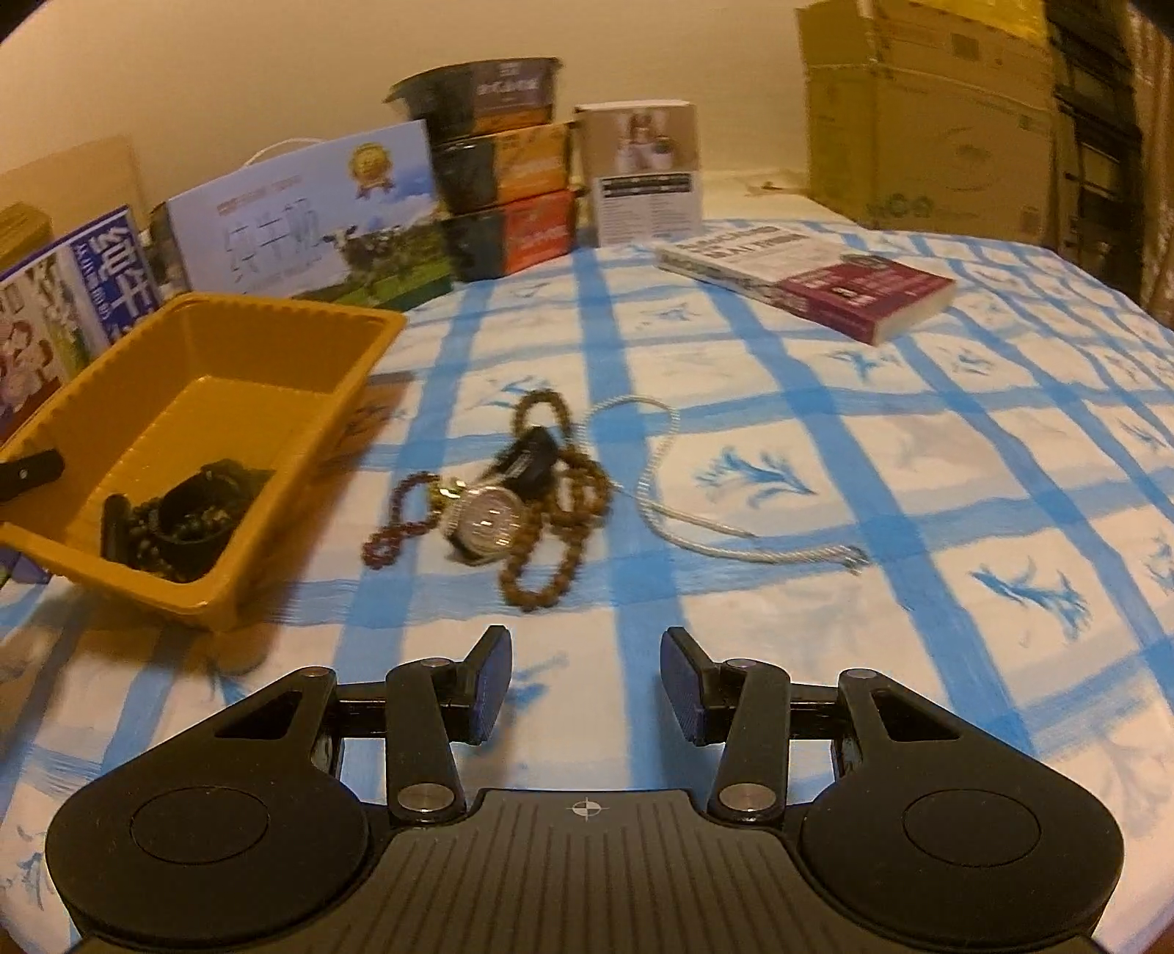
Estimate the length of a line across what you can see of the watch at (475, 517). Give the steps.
Physical span ~ 3.1 cm
Endpoints: (453, 507), (512, 536)
Apparent span = sqrt((512 - 453)**2 + (536 - 507)**2) = 66 px
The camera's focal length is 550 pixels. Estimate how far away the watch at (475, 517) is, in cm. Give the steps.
Depth = focal length * physical span / apparent span = 550 * 3.1 / 66 = 25.8 cm
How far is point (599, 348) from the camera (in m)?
0.406
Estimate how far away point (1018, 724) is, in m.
0.145
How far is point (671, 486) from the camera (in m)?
0.274
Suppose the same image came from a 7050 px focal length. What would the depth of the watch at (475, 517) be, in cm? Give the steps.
Depth = focal length * physical span / apparent span = 7050 * 3.1 / 66 = 331.1 cm
